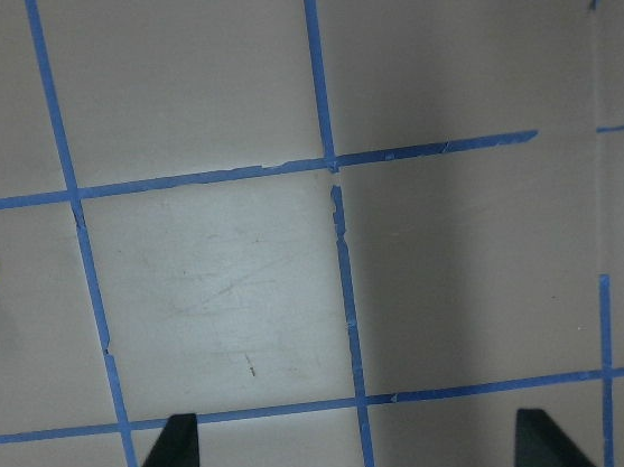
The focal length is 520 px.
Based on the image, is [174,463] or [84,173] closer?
[174,463]

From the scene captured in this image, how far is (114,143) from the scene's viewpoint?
18.71 inches

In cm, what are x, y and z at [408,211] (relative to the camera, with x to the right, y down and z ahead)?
(8.9, -2.1, 48.2)

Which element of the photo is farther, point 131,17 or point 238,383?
point 238,383

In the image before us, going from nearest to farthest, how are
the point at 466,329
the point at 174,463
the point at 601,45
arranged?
1. the point at 174,463
2. the point at 601,45
3. the point at 466,329

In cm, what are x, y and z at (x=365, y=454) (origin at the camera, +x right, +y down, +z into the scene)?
(5.5, 22.8, 54.0)

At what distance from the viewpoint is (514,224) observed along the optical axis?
0.482 meters

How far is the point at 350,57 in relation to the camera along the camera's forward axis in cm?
45.3

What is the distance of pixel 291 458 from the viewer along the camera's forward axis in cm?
54.3

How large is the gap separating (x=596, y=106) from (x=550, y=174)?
69 mm

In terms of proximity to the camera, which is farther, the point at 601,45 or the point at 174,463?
the point at 601,45

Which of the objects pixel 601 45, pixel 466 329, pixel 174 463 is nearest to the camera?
pixel 174 463

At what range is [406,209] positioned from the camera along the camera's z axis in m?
0.482

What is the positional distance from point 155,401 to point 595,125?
1.620ft

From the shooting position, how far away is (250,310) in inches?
19.99

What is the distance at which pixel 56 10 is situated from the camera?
0.450 meters

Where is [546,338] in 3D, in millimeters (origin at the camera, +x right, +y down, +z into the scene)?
(228, 102, 506)

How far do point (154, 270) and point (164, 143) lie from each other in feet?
0.395

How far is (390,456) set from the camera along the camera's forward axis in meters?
0.540

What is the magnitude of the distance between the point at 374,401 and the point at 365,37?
13.62 inches

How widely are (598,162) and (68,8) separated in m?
0.484

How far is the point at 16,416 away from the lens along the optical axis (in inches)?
21.23

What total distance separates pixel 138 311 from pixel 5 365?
0.151m
